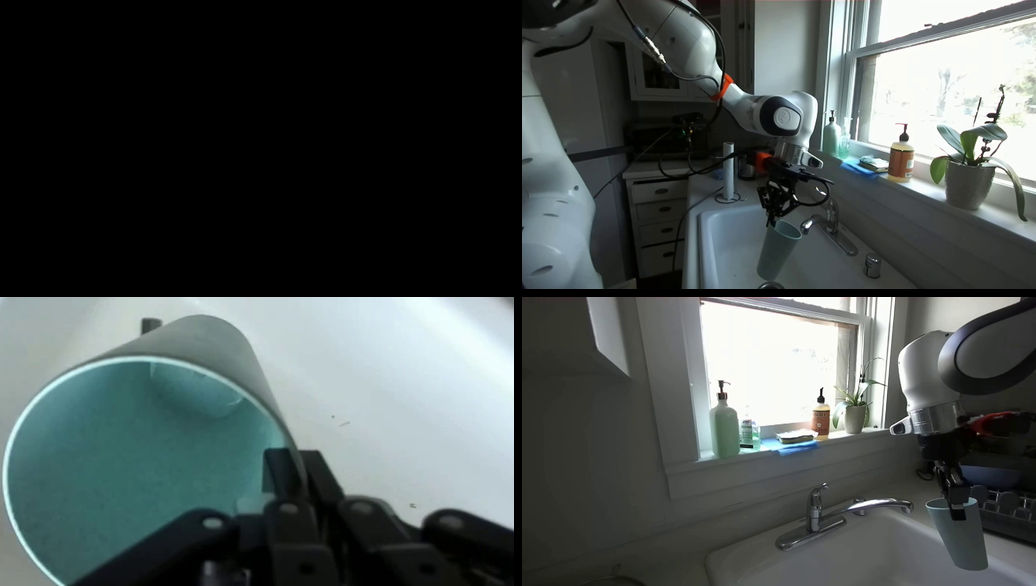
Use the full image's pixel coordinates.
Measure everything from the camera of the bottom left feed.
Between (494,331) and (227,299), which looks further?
(227,299)

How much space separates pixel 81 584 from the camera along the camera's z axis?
0.320 feet

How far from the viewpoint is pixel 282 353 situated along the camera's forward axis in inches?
20.80

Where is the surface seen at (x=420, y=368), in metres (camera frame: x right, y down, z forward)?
(0.156, -0.071, 0.543)

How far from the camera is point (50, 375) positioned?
0.47 m

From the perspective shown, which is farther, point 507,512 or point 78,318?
point 507,512

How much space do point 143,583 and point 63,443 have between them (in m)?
0.11

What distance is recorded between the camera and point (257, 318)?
511mm

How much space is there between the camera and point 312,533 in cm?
11.9

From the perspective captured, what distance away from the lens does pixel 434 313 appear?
0.35 metres

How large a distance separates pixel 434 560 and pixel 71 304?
402 mm

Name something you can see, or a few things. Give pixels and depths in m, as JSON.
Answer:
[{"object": "light blue cup", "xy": [134, 464], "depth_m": 0.226}]

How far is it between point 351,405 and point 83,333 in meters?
0.27

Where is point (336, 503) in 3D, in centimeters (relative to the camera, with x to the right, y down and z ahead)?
(1.9, 1.5, 13.6)

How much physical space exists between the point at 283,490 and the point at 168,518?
8.4 cm

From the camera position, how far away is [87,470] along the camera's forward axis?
20.0 cm

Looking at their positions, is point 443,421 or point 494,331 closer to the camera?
point 494,331

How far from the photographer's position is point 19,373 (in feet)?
1.41
